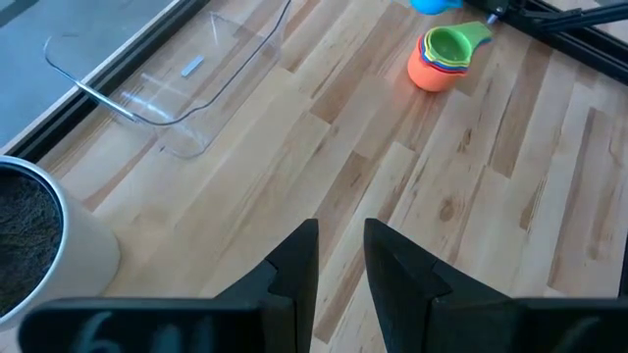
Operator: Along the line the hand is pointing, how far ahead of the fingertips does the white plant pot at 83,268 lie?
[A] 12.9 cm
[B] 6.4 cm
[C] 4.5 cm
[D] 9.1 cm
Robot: [A] 12.9 cm
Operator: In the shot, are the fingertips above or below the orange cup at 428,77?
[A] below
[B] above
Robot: [A] below
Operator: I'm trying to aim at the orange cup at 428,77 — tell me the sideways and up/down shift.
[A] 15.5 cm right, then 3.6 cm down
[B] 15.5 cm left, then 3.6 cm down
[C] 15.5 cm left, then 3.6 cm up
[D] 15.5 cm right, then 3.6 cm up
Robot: [D] 15.5 cm right, then 3.6 cm up
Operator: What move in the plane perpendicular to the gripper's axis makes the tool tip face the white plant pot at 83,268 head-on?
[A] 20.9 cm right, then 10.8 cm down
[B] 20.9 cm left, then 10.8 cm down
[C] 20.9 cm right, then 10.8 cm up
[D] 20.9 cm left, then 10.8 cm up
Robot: [B] 20.9 cm left, then 10.8 cm down
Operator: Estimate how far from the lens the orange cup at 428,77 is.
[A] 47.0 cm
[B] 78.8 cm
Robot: [A] 47.0 cm
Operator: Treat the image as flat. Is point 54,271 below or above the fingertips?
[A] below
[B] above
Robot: [A] below
